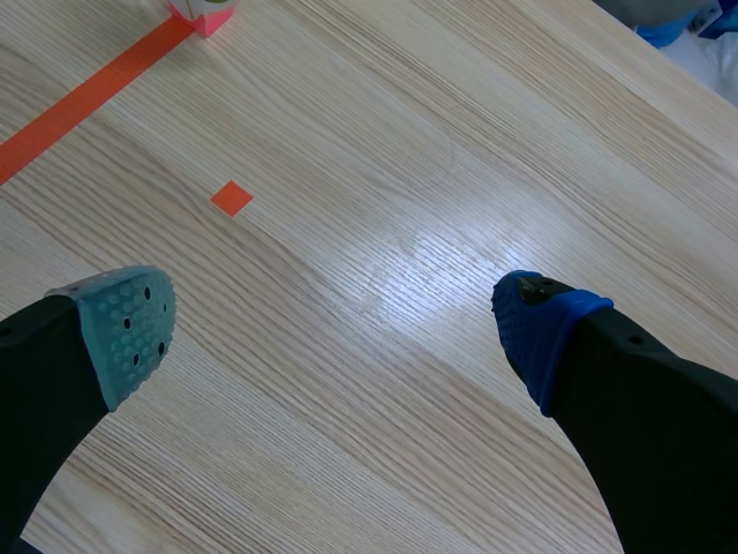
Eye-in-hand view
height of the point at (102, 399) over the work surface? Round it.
18 cm
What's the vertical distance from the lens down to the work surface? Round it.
29 cm
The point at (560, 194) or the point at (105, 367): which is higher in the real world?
the point at (105, 367)
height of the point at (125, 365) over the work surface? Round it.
18 cm
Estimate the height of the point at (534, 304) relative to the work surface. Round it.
20 cm
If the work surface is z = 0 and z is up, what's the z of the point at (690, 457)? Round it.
23 cm
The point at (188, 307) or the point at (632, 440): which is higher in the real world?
the point at (632, 440)
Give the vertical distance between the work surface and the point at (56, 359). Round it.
19 cm
